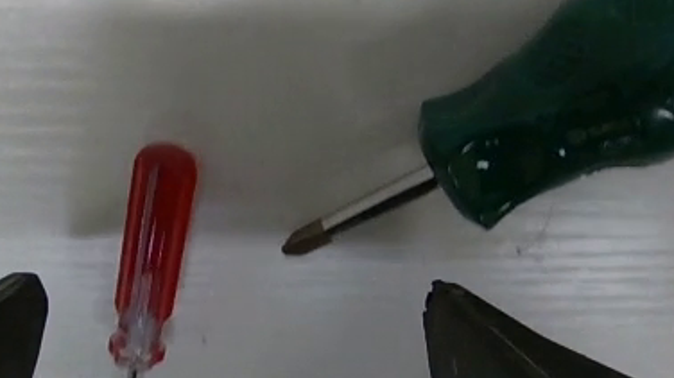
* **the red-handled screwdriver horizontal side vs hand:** Left.
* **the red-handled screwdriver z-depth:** 15 centimetres.
